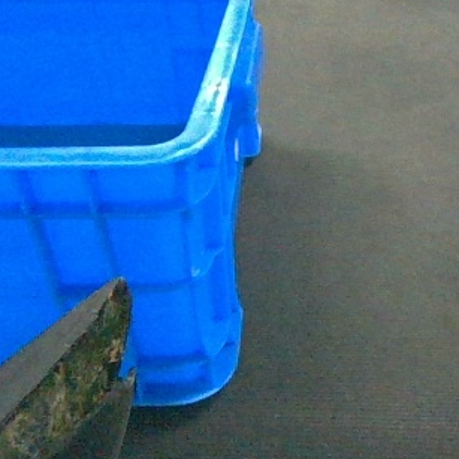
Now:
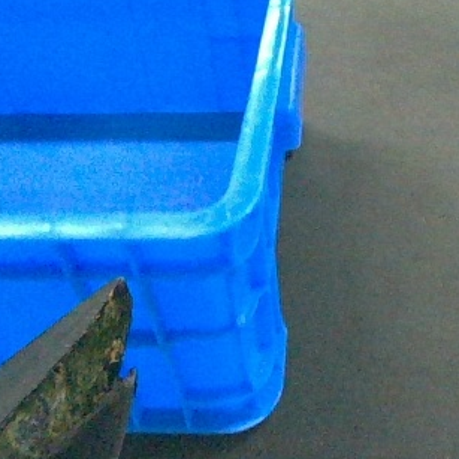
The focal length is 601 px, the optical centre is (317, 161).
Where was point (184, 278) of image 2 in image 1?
[140, 219]
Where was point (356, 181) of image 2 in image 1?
[313, 185]
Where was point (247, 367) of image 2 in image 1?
[201, 329]
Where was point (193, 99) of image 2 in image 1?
[155, 110]
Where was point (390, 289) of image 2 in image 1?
[346, 277]
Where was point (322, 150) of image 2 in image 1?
[280, 159]
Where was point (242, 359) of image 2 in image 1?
[196, 320]
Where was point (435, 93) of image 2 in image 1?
[390, 112]
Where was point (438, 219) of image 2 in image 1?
[392, 217]
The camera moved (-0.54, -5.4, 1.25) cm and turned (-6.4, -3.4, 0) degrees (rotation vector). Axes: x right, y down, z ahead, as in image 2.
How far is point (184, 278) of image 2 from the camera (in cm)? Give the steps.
In image 1: (140, 219)
Lens distortion: small
With the camera's turn undone = (140, 219) rotated by (6.4, 3.4, 0) degrees = (179, 151)
Parallax in y = 151 - 278 = -127 px
Pixels from centre = 151 - 161 = -10 px
Depth = (focal length · move down - pixels from centre · move ahead) / parallax = (601 · (-5.4) - (-10) · 1.25) / (-127) = (-3245.4 - (-12.5)) / (-127) = -3232.9 / (-127) = 25.5 cm
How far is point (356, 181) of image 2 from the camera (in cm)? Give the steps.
In image 1: (313, 185)
Lens distortion: small
With the camera's turn undone = (313, 185) rotated by (6.4, 3.4, 0) degrees = (349, 118)
Parallax in y = 118 - 181 = -63 px
Pixels from centre = 118 - 161 = -43 px
Depth = (focal length · move down - pixels from centre · move ahead) / parallax = (601 · (-5.4) - (-43) · 1.25) / (-63) = (-3245.4 - (-53.75)) / (-63) = -3191.65 / (-63) = 50.7 cm
